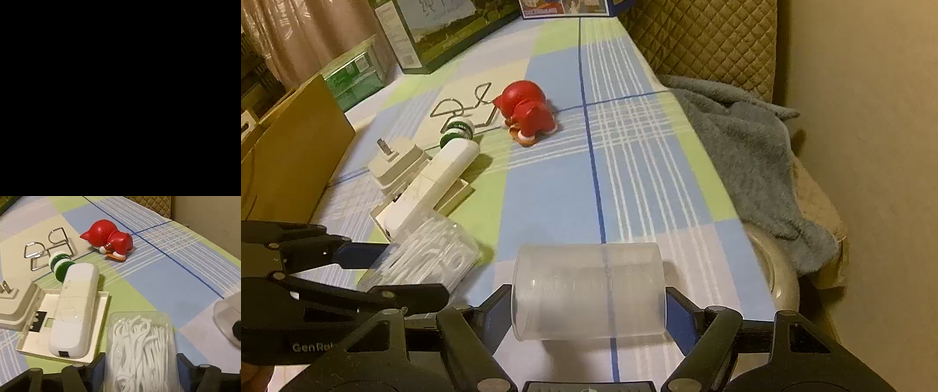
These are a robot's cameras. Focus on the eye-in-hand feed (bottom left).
Work out how much farther the red toy at (109,242) lies from the camera than the open white case at (38,340) does.

64 millimeters

Give me the depth of the bench at (174,268).

258 millimeters

Depth of point (11,336) from the viewer?

203 millimeters

So how far is the red toy at (109,242) from the open white case at (38,340)?

153 millimeters

